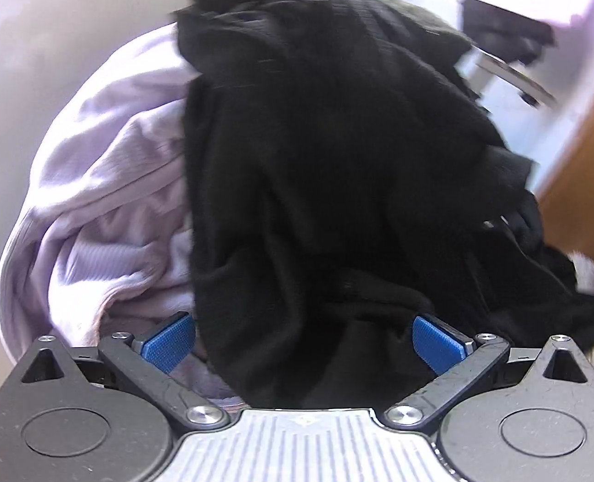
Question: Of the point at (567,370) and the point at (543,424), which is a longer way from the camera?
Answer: point at (567,370)

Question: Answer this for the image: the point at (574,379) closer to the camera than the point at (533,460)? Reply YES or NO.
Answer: NO.

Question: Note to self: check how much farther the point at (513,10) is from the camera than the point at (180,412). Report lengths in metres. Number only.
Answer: 0.370

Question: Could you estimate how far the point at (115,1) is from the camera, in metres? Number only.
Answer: 0.757

